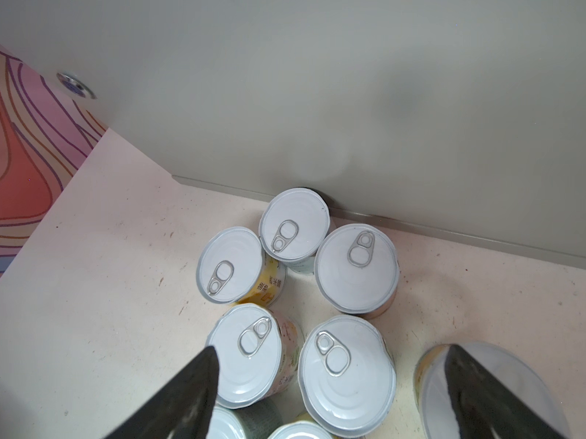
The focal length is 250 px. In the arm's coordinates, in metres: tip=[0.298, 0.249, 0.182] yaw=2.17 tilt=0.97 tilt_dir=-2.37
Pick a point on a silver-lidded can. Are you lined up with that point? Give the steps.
Silver-lidded can: at (358, 271)
Where the gripper would land, going straight down: (360, 356)
Error right in the picture ≈ 0.002 m
Error up in the picture ≈ 0.062 m
Picture right, in the arm's axes = (cos(yaw), sin(yaw)) = (cos(2.17), sin(2.17)) = (-0.564, 0.826)
Picture up, in the arm's axes = (-sin(yaw), cos(yaw)) = (-0.826, -0.564)
Move = error right × picture right + error up × picture up = 0.002 × (-0.564, 0.826) + 0.062 × (-0.826, -0.564) = (-0.052, -0.033) m
New position = tip + move = (0.298, 0.249) + (-0.052, -0.033) = (0.246, 0.216) m
Distance to move = √((-0.052)² + (-0.033)²) = 0.062 m
Lined up (within 0.02 m)? 0.062 ≥ 0.02, so no
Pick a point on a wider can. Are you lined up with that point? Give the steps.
Wider can: at (255, 339)
Where the gripper would land, going straight down: (360, 356)
Error right in the picture ≈ -0.090 m
Error up in the picture ≈ 0.013 m
Picture right, in the arm's axes = (cos(yaw), sin(yaw)) = (cos(2.17), sin(2.17)) = (-0.564, 0.826)
Picture up, in the arm's axes = (-sin(yaw), cos(yaw)) = (-0.826, -0.564)
Move = error right × picture right + error up × picture up = -0.090 × (-0.564, 0.826) + 0.013 × (-0.826, -0.564) = (0.040, -0.082) m
New position = tip + move = (0.298, 0.249) + (0.040, -0.082) = (0.338, 0.167) m
Distance to move = √(0.040² + (-0.082)²) = 0.091 m
Lined up (within 0.02 m)? 0.091 ≥ 0.02, so no
